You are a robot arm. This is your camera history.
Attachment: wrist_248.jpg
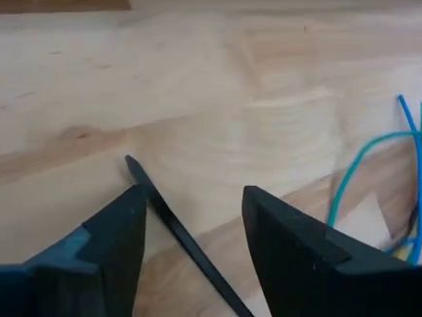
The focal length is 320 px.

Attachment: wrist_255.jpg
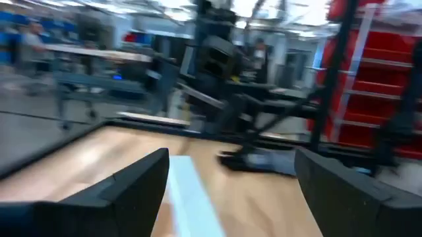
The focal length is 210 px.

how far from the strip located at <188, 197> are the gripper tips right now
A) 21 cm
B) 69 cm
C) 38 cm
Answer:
C
